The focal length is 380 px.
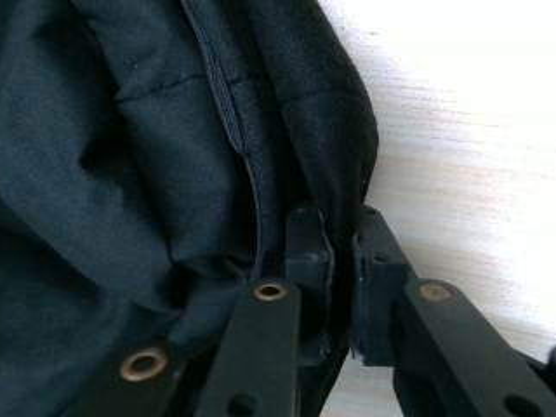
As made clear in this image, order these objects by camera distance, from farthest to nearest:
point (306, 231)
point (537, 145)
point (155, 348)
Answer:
1. point (537, 145)
2. point (306, 231)
3. point (155, 348)

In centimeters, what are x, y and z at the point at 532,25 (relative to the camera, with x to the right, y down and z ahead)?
(7.4, -5.3, 10.5)

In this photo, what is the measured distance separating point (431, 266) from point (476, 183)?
0.032m

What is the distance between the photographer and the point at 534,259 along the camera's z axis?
115 millimetres

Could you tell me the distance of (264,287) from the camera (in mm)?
74

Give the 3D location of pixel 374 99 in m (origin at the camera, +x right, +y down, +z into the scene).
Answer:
(0.032, -0.036, 0.125)

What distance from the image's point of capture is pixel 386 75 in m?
0.122

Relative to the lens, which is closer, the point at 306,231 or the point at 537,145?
the point at 306,231

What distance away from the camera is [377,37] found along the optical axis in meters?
0.121

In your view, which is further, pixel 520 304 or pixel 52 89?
pixel 520 304

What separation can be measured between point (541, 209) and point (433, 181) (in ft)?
0.108

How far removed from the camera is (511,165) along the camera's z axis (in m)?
0.113

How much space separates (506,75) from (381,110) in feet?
0.125

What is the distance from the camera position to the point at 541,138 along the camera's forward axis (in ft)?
0.357

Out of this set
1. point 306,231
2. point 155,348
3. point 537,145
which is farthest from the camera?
point 537,145

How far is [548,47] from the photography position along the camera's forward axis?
0.105m

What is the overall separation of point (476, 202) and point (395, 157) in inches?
1.17

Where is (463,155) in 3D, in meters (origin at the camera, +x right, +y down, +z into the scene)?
(0.059, -0.017, 0.118)

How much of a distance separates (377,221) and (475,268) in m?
0.053

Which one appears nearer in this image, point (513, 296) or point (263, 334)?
point (263, 334)

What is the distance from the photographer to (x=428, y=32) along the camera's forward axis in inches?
4.55

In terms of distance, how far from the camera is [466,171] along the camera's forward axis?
0.118 metres

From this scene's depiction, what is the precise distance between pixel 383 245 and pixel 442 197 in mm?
54
